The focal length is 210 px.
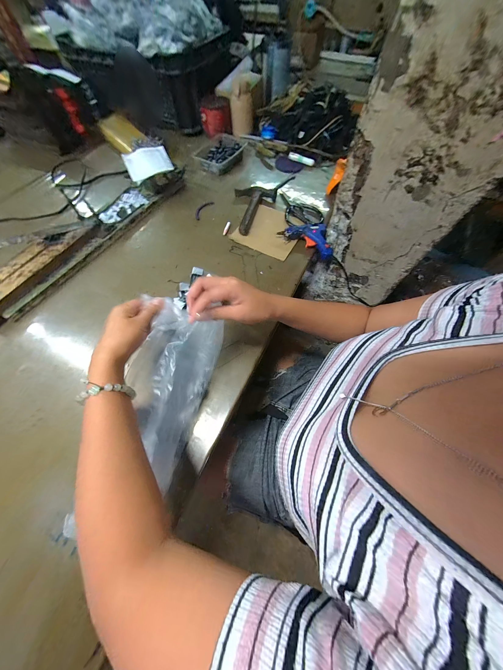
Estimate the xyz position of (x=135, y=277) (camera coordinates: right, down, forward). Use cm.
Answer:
(-27.1, -13.5, 49.3)

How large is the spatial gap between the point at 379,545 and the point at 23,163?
56.74 inches

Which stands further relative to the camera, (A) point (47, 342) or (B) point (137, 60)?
(B) point (137, 60)

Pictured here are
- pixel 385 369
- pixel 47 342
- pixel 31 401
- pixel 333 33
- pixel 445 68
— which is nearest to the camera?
pixel 385 369

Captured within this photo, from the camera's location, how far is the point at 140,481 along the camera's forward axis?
211 millimetres

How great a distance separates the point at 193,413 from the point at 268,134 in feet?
3.092

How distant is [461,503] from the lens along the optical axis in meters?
0.115

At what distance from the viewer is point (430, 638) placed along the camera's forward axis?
0.094m

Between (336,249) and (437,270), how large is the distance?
346 mm

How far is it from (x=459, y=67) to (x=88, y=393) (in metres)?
0.550

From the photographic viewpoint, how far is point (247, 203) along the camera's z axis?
610 mm

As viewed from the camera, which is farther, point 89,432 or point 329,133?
point 329,133

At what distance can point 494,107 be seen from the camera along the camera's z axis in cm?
24.6

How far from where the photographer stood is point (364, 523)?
0.440ft

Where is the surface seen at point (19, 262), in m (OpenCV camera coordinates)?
(-0.506, -0.158, 0.461)

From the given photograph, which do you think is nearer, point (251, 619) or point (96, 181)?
point (251, 619)

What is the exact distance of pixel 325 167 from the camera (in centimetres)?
69.2

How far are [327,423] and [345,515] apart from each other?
0.077m

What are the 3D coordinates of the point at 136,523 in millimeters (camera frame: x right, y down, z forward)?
(-99, 162, 182)

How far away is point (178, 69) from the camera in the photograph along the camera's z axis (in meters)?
0.689

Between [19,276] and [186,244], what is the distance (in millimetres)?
352

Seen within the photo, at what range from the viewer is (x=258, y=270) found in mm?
507

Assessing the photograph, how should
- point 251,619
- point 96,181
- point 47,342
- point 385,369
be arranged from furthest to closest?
point 96,181
point 47,342
point 385,369
point 251,619
